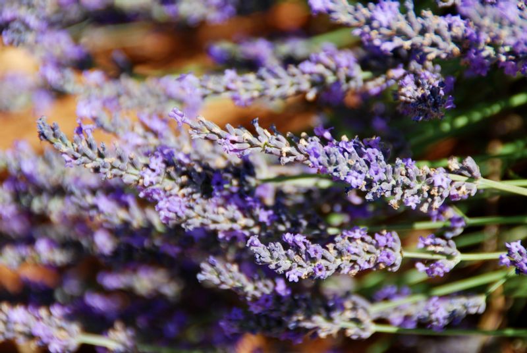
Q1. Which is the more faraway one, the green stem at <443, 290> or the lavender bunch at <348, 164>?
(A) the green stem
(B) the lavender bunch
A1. (A)

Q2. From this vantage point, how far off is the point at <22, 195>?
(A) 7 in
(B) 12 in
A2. (B)

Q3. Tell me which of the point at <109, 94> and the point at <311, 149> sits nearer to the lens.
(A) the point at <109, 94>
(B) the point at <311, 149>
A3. (B)

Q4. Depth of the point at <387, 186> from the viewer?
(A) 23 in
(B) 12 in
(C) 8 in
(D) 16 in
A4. (C)

